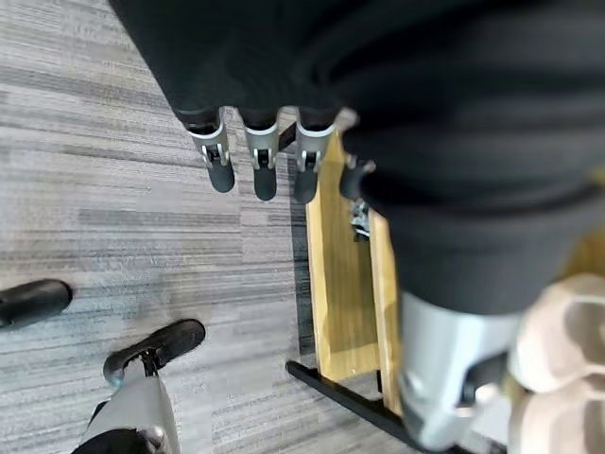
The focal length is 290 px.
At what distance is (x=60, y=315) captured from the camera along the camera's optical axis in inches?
19.29

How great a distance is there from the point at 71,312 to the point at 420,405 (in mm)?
604

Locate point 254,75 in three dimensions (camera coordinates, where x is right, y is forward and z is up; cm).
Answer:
(-1.3, 7.0, 4.0)

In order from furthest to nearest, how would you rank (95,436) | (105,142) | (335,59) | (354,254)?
(354,254) > (105,142) > (95,436) > (335,59)

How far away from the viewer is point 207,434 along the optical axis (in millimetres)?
588

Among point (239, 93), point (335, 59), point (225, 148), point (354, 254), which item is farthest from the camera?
point (354, 254)

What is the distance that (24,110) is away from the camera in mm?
481

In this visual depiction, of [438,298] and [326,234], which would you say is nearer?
[438,298]

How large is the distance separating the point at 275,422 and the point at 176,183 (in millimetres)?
555

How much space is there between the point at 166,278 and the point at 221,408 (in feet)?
0.94

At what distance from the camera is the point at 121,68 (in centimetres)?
55.2

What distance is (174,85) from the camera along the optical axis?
7.6cm

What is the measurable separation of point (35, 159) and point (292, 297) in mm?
539

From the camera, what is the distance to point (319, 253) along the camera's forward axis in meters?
0.63

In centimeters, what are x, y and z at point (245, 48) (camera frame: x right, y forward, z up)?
(-1.3, 6.1, 4.0)

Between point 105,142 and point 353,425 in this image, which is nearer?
point 105,142

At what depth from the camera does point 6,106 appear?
46.9 cm

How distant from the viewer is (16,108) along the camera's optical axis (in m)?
0.48

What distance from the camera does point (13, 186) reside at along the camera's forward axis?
0.47 meters

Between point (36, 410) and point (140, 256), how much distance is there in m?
0.28

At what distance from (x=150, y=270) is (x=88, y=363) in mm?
182

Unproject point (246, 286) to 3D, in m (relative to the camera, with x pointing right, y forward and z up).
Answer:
(-0.137, 0.648, -0.090)
